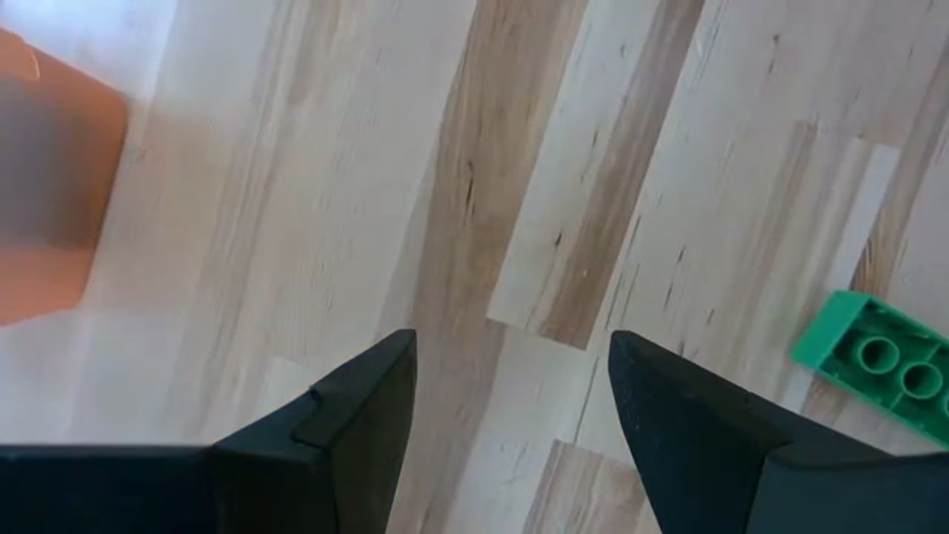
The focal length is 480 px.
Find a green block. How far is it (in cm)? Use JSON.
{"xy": [865, 346], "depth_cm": 17.0}
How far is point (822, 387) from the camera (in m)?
0.190
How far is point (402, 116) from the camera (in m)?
0.205
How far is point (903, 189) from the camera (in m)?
0.182
